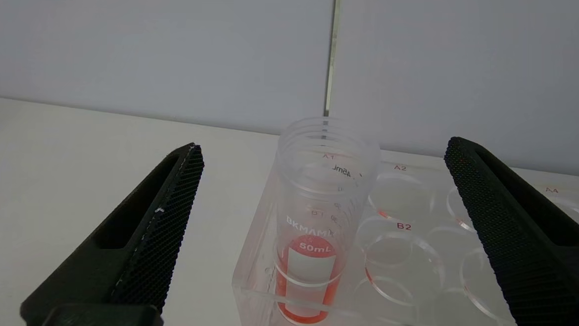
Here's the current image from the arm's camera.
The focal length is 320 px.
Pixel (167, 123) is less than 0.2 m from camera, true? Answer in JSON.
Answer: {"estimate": false}
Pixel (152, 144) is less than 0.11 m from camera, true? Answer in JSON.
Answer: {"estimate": false}
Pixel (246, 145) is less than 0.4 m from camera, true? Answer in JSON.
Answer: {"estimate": true}
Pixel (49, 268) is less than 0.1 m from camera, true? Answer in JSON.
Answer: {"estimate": false}
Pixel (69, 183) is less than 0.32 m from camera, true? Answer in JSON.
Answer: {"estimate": true}
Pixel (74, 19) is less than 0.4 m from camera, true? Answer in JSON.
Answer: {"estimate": true}
